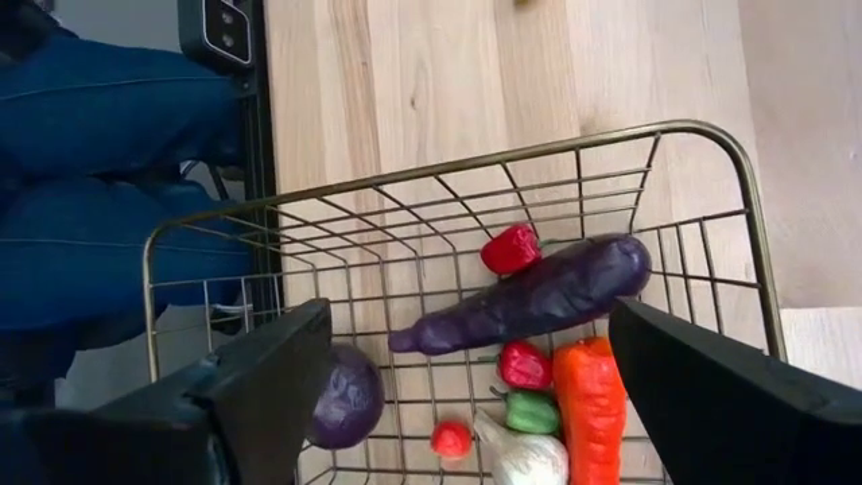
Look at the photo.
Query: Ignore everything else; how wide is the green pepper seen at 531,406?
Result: 3.2 centimetres.
